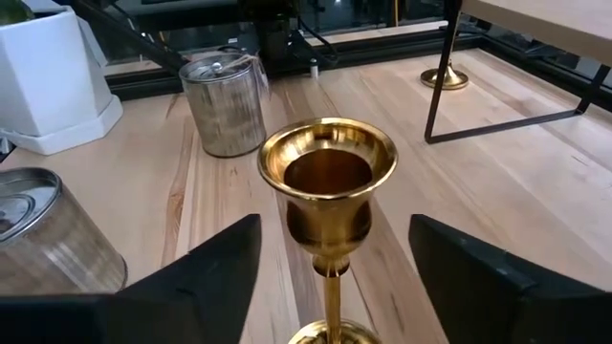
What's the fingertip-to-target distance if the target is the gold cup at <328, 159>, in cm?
3.1
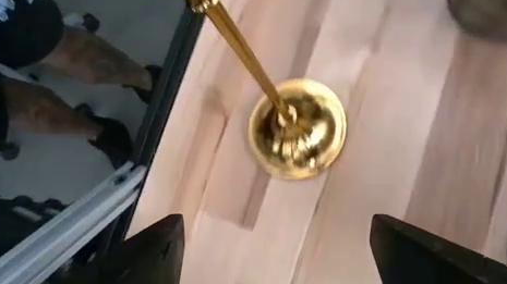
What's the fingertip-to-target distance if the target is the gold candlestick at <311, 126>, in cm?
14.0
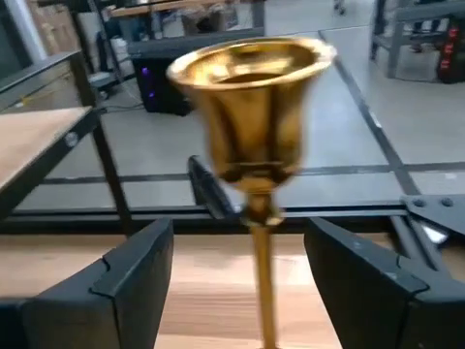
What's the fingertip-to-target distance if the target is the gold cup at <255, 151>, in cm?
5.2
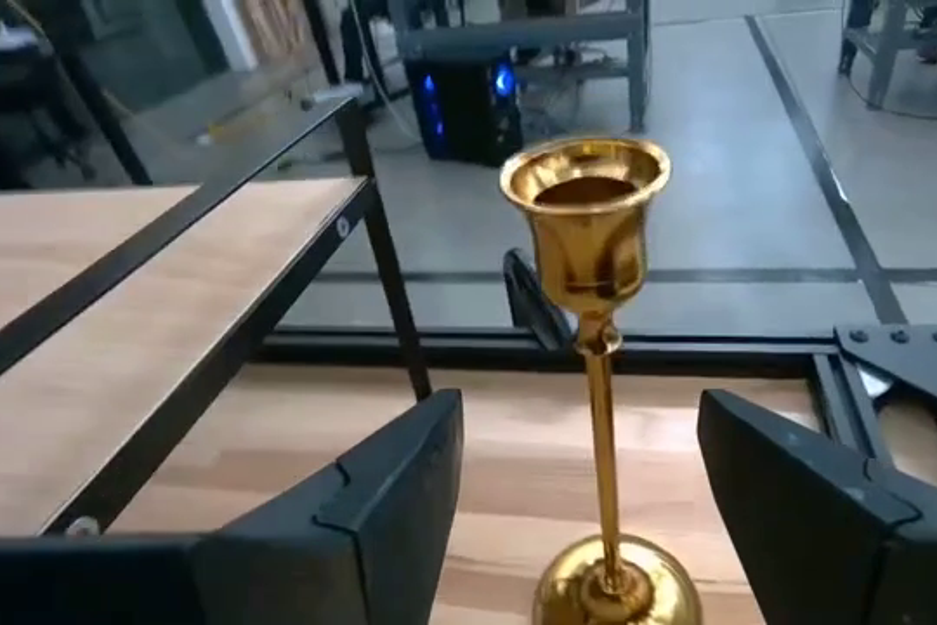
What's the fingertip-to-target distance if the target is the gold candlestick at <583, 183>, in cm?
4.5
